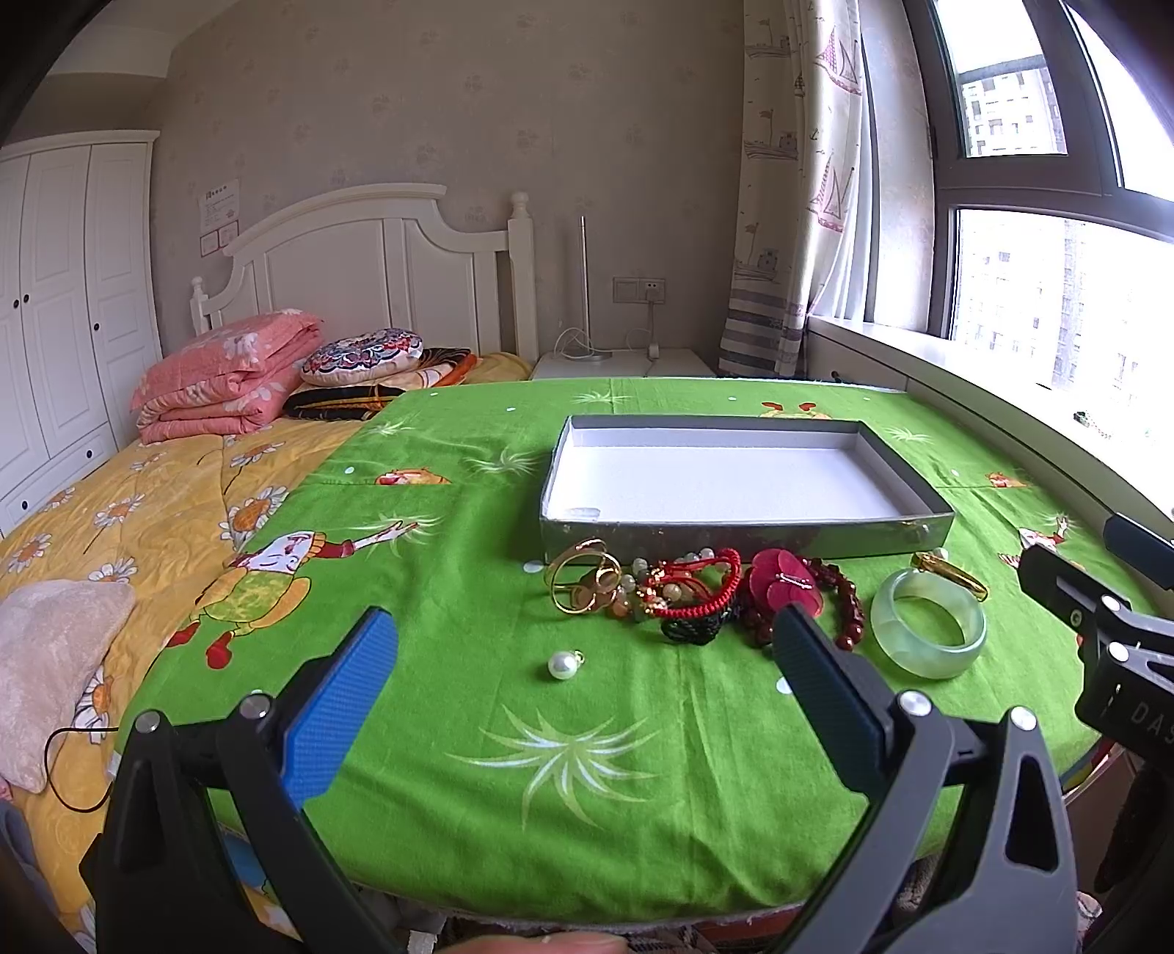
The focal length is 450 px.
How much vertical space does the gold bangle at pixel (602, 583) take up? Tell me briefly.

The gold bangle at pixel (602, 583) stands 3.3 centimeters high.

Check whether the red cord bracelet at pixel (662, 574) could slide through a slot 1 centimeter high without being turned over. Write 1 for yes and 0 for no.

0

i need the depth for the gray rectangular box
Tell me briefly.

Along the camera's viewing axis, the gray rectangular box is 35.2 centimeters out.

